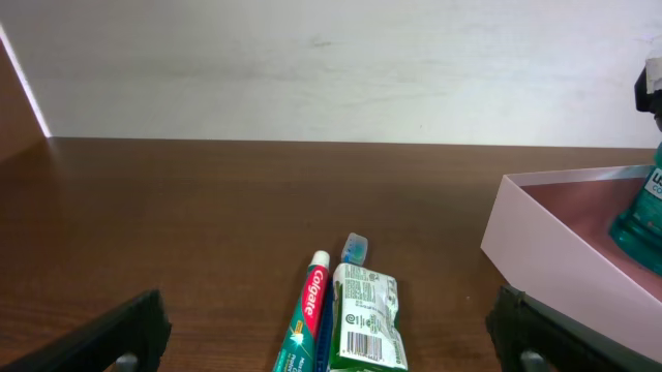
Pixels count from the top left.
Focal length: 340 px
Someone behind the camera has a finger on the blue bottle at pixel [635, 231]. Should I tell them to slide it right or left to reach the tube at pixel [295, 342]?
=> left
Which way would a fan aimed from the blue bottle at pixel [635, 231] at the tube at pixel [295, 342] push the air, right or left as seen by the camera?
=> left
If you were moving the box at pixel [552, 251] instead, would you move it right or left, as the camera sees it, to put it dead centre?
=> left
